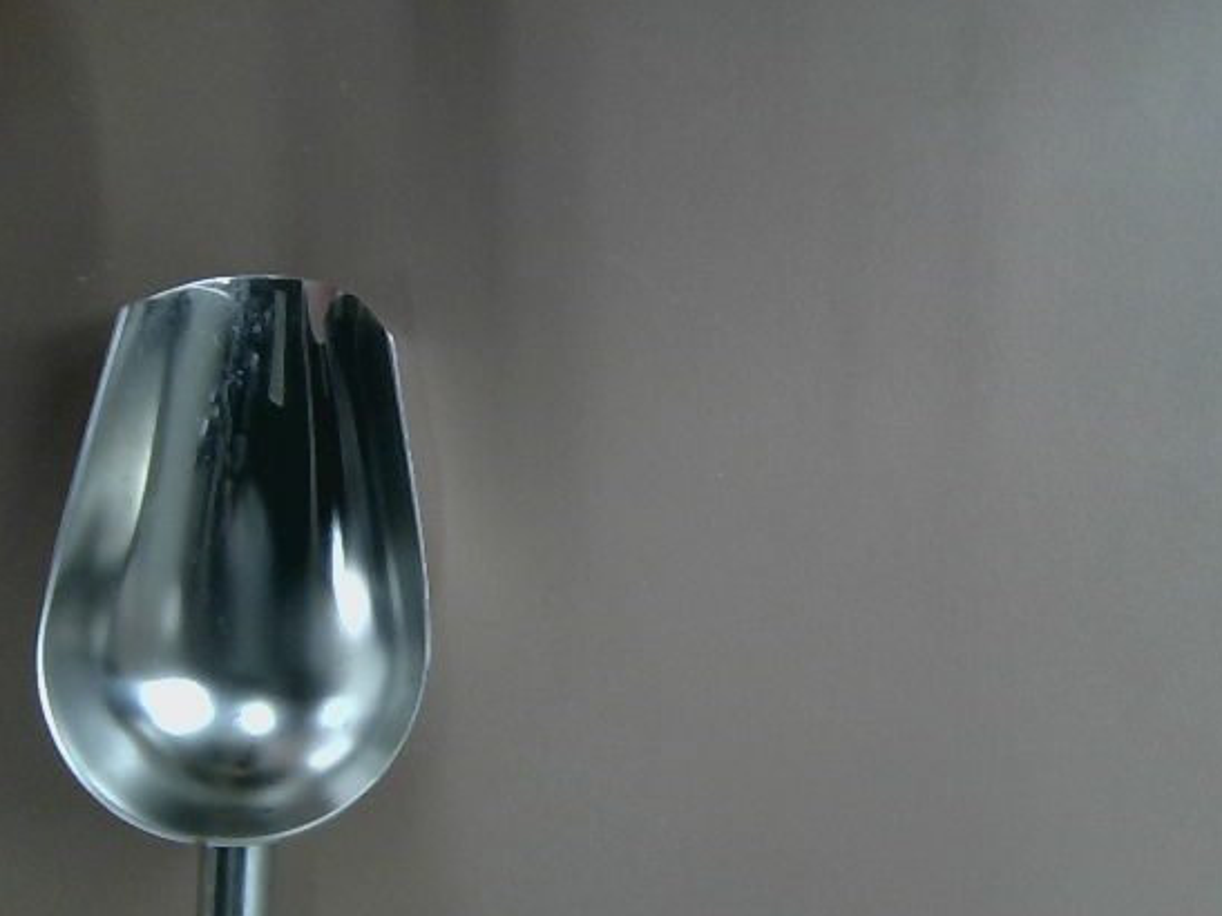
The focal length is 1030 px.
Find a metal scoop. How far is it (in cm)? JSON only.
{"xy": [231, 651], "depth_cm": 27.0}
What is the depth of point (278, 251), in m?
0.285
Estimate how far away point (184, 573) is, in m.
0.268
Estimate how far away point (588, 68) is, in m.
0.284
